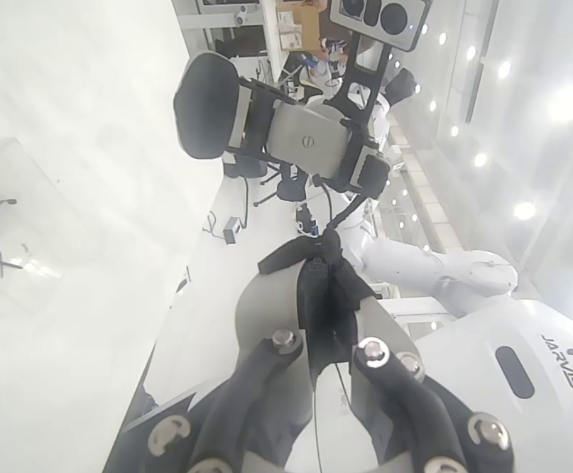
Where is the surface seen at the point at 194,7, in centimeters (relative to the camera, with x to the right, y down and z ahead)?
(-56.3, -149.3, 240.9)

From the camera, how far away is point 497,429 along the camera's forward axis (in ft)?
0.205

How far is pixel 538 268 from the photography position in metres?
4.081

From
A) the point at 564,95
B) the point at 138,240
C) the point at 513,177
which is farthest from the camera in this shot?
the point at 513,177

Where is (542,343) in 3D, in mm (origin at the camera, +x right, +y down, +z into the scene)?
(323, 134, 340)

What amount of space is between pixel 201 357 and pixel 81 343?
5.599 feet

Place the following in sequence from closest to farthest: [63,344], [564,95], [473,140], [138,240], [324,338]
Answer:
[324,338] → [63,344] → [138,240] → [564,95] → [473,140]

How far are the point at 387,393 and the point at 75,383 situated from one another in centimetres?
35.9

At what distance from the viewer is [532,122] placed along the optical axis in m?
4.041

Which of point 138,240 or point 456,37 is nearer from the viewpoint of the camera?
point 138,240

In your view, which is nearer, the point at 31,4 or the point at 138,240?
the point at 31,4

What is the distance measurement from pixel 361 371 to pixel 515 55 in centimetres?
583.1

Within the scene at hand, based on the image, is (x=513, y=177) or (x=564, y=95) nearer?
(x=564, y=95)

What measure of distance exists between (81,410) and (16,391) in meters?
0.074

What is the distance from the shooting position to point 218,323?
2.187 meters

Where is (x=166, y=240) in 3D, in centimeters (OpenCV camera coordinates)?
(-17.7, 1.1, 52.7)

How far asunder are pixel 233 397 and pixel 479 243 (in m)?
5.577

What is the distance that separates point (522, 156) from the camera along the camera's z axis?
13.762 ft

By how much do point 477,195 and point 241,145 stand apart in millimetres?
5781

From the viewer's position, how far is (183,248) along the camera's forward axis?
0.575 m

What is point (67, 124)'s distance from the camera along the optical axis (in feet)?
1.226

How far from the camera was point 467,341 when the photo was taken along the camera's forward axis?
0.404 meters

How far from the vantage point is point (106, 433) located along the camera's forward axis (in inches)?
14.06
